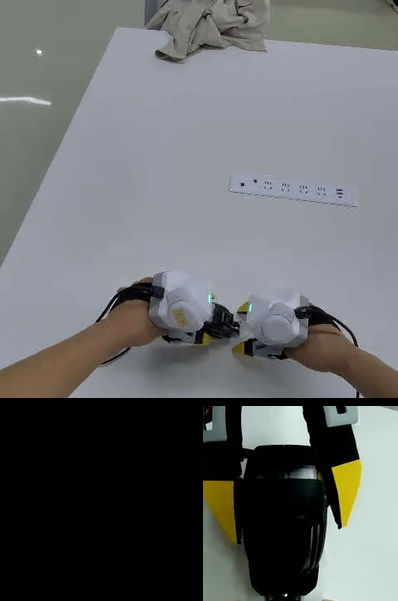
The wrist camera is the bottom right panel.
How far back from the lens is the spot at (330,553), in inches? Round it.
Looks like 6 inches.
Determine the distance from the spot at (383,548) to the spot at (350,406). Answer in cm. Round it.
Looks like 13 centimeters.
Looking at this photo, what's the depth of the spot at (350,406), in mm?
Approximately 90 millimeters.
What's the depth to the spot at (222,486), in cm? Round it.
Approximately 9 centimeters.
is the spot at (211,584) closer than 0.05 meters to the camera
No
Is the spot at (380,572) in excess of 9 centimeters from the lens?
Yes
